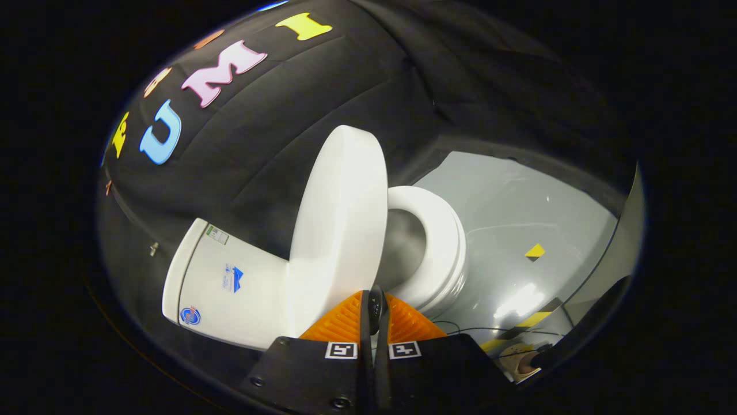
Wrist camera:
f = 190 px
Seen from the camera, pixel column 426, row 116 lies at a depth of 31 inches.
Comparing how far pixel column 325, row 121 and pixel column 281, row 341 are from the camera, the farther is pixel column 325, row 121.
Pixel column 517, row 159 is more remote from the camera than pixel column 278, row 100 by 4 inches.
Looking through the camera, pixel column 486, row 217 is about 23 inches away.
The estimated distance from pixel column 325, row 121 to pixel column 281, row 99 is 9 inches.
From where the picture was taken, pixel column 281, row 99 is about 20 inches away.
